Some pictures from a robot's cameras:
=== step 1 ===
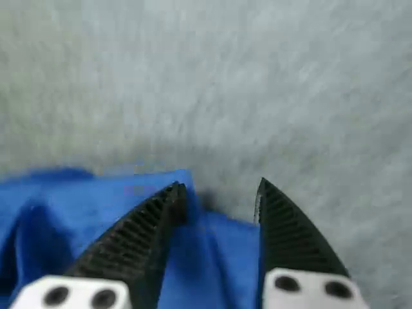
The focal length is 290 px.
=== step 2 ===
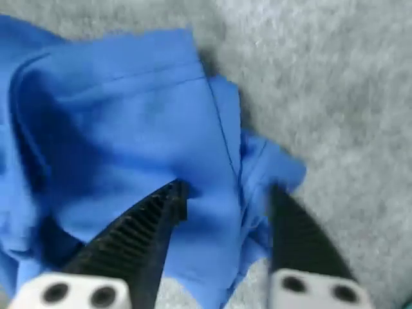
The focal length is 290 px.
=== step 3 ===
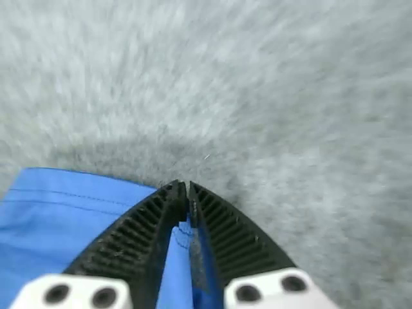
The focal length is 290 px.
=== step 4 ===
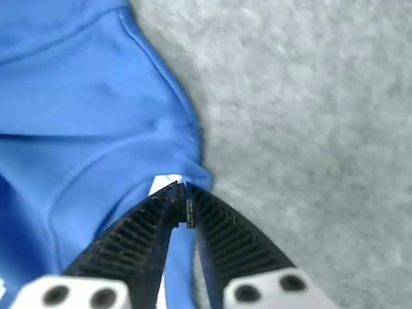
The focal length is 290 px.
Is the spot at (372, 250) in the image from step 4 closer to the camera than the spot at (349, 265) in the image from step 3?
yes
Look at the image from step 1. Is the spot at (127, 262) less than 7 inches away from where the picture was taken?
yes
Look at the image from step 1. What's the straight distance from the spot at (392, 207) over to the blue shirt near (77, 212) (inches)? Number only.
6.2
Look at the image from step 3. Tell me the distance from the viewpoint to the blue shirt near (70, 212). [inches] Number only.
6.1
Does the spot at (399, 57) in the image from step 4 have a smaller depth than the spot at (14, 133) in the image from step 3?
yes
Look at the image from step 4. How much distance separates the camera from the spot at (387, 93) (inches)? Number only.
4.7
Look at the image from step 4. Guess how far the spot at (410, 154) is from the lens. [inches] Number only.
4.9
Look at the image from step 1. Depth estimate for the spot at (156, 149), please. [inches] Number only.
6.2
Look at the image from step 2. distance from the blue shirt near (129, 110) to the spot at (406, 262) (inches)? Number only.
7.4
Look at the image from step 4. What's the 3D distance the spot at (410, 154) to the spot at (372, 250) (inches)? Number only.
2.0
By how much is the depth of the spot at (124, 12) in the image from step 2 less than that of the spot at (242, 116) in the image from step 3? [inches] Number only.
1.3
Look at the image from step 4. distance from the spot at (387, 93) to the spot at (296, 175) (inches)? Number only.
1.9
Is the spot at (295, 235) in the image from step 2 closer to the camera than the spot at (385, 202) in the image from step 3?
yes
